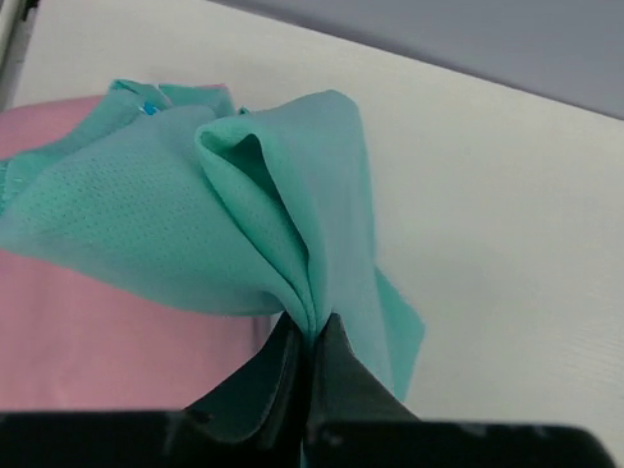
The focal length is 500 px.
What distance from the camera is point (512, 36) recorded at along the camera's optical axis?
1.010ft

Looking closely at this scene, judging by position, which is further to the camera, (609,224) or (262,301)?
(609,224)

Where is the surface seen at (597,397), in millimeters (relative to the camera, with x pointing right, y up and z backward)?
(210, -119, -351)

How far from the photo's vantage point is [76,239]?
5.02 inches

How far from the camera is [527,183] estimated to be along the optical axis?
36.3 cm

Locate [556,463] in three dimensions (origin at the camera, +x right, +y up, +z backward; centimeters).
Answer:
(1.5, -1.4, -3.0)

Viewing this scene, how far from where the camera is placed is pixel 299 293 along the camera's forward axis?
0.429 feet

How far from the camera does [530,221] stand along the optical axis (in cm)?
36.0

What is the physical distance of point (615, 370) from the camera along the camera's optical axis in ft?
1.159

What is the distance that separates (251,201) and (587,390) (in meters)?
0.335

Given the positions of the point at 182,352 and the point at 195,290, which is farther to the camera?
the point at 182,352

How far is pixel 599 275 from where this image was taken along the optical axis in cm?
35.9

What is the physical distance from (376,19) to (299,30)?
5.9cm

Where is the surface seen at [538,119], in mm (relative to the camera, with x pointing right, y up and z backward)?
(168, 84, -368)

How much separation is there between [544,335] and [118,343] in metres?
0.289

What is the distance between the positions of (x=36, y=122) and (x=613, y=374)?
431mm

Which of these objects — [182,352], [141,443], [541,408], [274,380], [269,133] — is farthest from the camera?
[541,408]

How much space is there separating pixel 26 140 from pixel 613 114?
1.336ft

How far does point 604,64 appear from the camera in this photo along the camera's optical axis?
0.309m

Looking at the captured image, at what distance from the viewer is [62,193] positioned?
0.127 metres

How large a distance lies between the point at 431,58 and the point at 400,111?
0.045m

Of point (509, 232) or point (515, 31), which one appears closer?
point (515, 31)

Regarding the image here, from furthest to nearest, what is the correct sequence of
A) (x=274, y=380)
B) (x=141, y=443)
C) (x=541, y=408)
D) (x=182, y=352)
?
1. (x=541, y=408)
2. (x=182, y=352)
3. (x=274, y=380)
4. (x=141, y=443)
